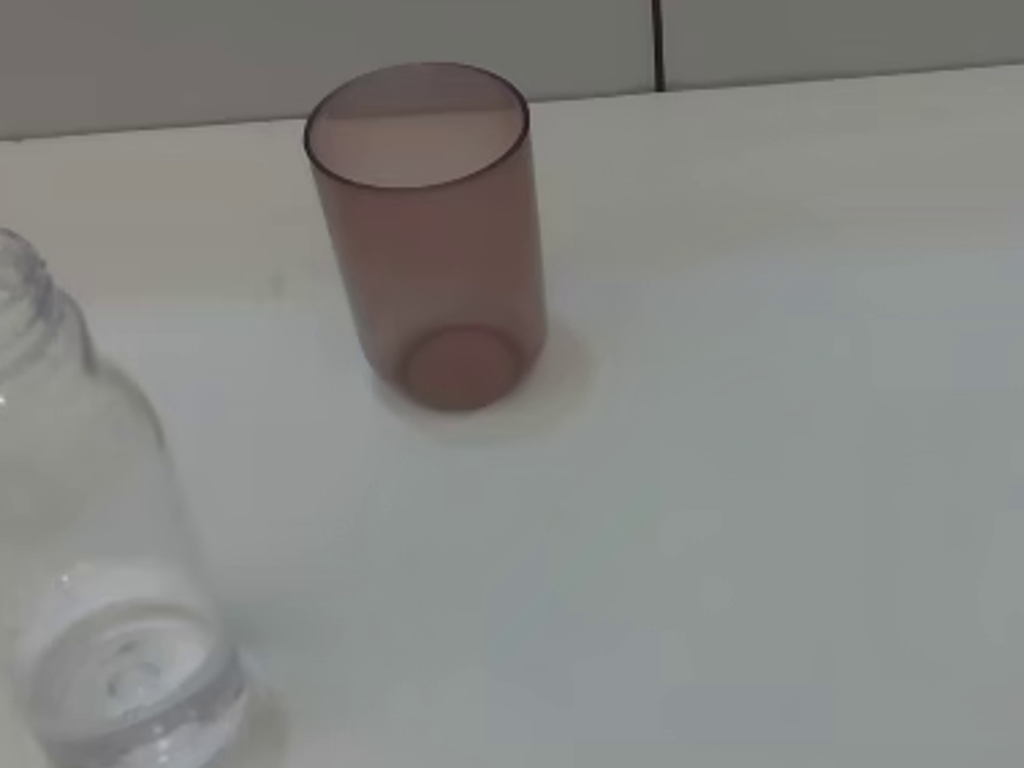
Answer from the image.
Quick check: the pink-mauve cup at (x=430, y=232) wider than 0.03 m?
yes
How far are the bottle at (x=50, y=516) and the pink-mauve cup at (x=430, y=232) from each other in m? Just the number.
0.158
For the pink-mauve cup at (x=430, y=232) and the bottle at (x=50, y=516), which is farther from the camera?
pink-mauve cup
